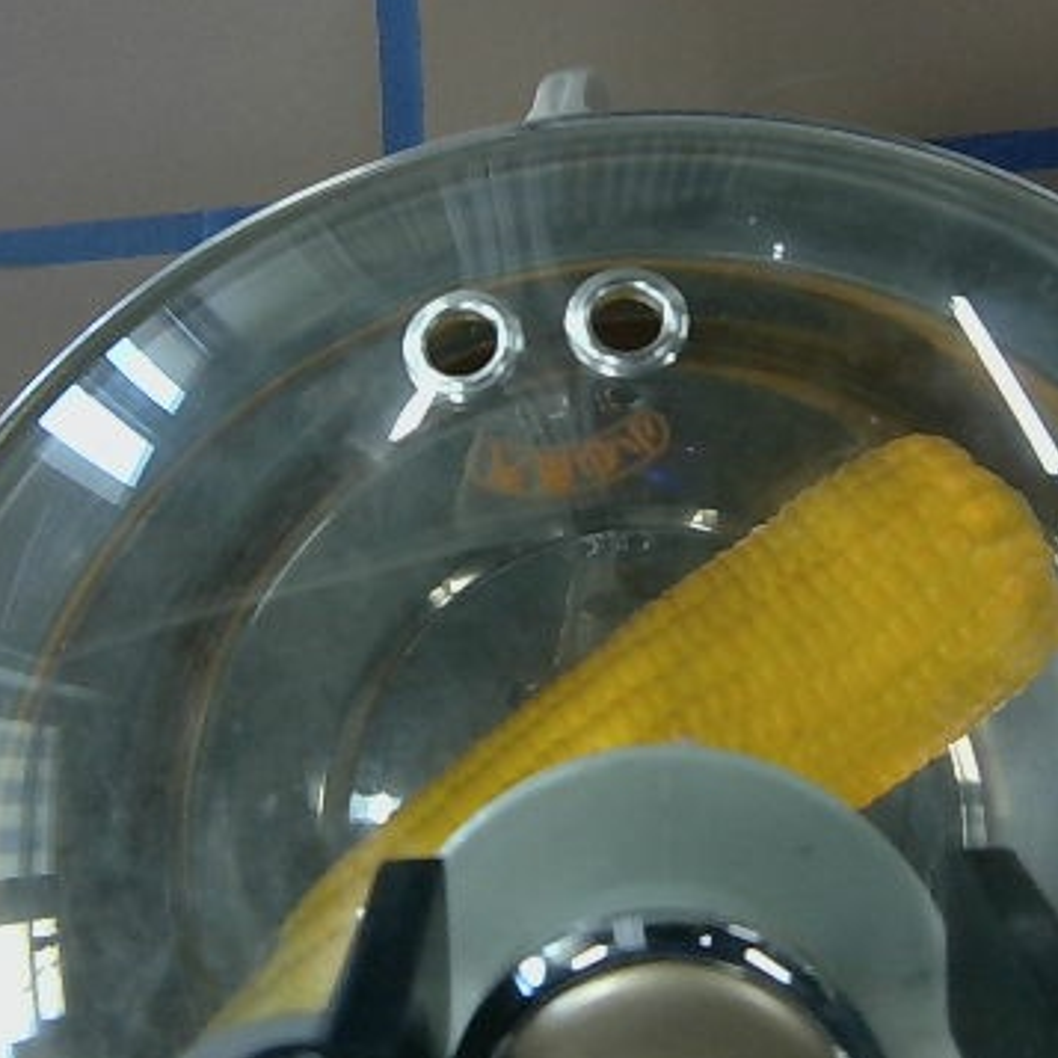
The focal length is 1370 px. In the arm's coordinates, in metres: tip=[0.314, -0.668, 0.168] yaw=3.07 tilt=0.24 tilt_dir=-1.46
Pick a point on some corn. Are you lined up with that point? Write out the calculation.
Corn: at (840, 644)
Spot straight below the gripper: (697, 920)
Error right in the image ≈ 0.026 m
Error up in the image ≈ 0.029 m
Image right, in the arm's axes = (cos(yaw), sin(yaw)) = (cos(3.07), sin(3.07)) = (-0.997, 0.072)
Image up, in the arm's axes = (-sin(yaw), cos(yaw)) = (-0.072, -0.997)
Move = error right · image right + error up · image up = 0.026 · (-0.997, 0.072) + 0.029 · (-0.072, -0.997) = (-0.028, -0.027) m
New position = tip + move = (0.314, -0.668) + (-0.028, -0.027) = (0.286, -0.695) m
Distance to move = √((-0.028)² + (-0.027)²) = 0.039 m
Lined up (within 0.02 m)? 0.039 ≥ 0.02, so no
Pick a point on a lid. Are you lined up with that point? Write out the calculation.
Lid: at (392, 333)
Spot straight below the gripper: (697, 920)
Error right in the image ≈ -0.047 m
Error up in the image ≈ 0.081 m
Image right, in the arm's axes = (cos(yaw), sin(yaw)) = (cos(3.07), sin(3.07)) = (-0.997, 0.072)
Image up, in the arm's axes = (-sin(yaw), cos(yaw)) = (-0.072, -0.997)
Move = error right · image right + error up · image up = -0.047 · (-0.997, 0.072) + 0.081 · (-0.072, -0.997) = (0.041, -0.084) m
New position = tip + move = (0.314, -0.668) + (0.041, -0.084) = (0.355, -0.752) m
Distance to move = √(0.041² + (-0.084)²) = 0.093 m
Lined up (within 0.02 m)? 0.093 ≥ 0.02, so no
